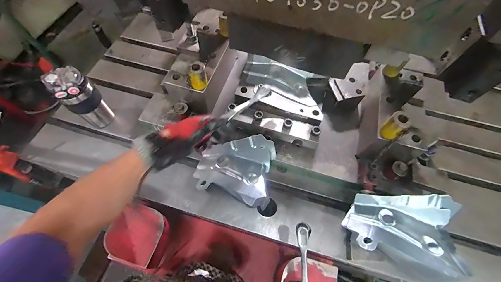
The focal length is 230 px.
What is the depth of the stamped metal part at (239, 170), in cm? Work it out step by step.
Edges: (194, 172), (267, 172)
Real size ≈ 18.5 cm
Apparent size = 267 - 194 = 73 px
Depth = focal length × real size / apparent size = 230 × 18.5 / 73 = 58.3 cm
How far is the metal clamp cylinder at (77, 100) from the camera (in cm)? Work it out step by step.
Edges: (52, 69), (107, 126)
Real size ≈ 20.8 cm
Apparent size = √((107 - 52)² + (126 - 69)²) = 79 px
Depth = focal length × real size / apparent size = 230 × 20.8 / 79 = 60.6 cm
